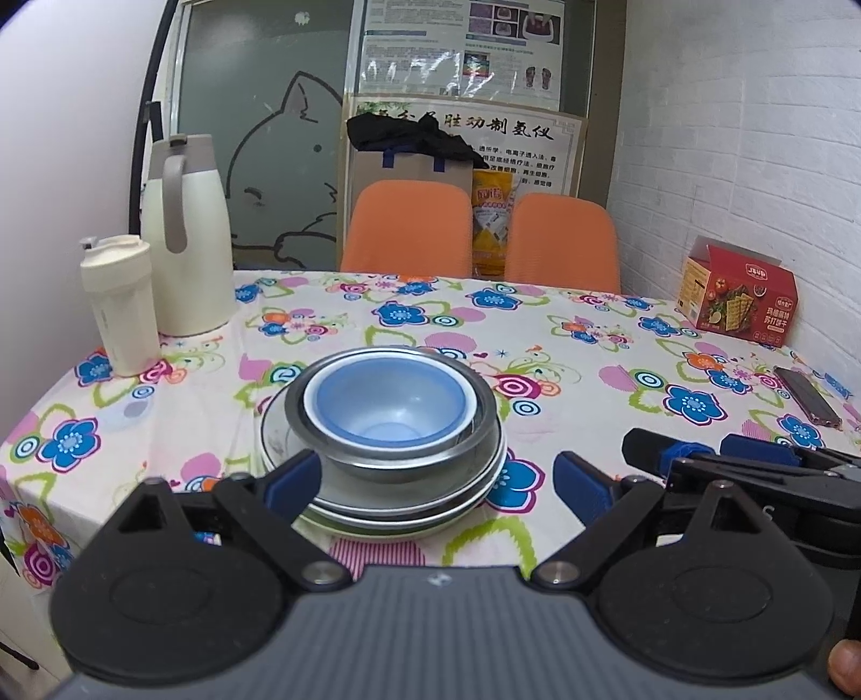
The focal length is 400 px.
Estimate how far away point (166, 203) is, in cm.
32.8
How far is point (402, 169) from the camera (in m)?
1.264
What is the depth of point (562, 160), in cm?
142.5
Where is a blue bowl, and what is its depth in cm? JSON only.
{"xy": [393, 399], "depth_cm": 30.6}
